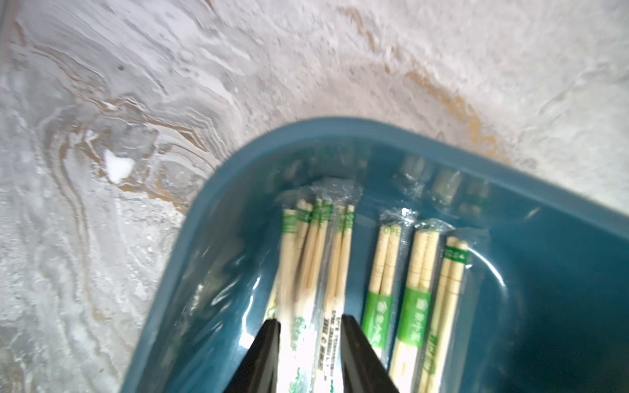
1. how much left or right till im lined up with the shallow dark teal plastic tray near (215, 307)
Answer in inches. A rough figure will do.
2 in to the left
